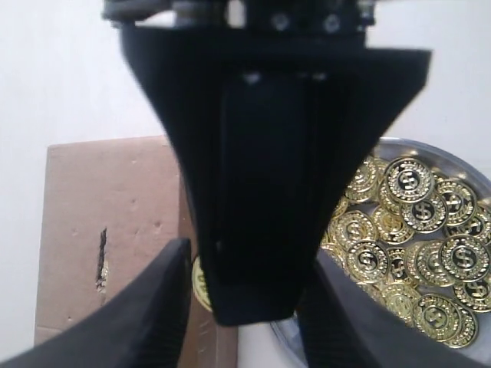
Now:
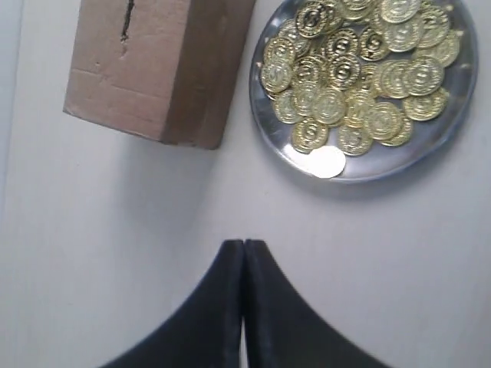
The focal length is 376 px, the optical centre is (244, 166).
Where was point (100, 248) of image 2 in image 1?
out of view
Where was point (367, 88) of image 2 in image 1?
[402, 277]
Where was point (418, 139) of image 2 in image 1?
[488, 336]
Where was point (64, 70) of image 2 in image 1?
[28, 294]
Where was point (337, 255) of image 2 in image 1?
out of view
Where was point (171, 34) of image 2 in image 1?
hidden
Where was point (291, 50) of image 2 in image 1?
hidden
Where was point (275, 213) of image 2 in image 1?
out of view
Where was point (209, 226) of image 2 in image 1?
out of view
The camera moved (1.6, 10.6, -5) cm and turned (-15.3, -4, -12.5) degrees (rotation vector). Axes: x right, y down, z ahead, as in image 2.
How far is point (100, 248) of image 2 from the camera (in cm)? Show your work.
Same point in image 1: out of view, so can't triangulate
Estimated depth: about 51.0 cm
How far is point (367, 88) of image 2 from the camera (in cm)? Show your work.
Same point in image 1: (402, 277)
Lens distortion: small
Without the rotation = (402, 277) rotated by (15.3, 4, 12.5) degrees = (408, 209)
Parallax in y = 209 - 88 = 121 px
Pixels from centre = 209 - 166 = 43 px
Depth = (focal length * move down - pixels from centre * move ahead) / parallax = (376 * 10.6 - 43 * (-5)) / 121 = (3985.6 - (-215)) / 121 = 4200.6 / 121 = 34.7 cm
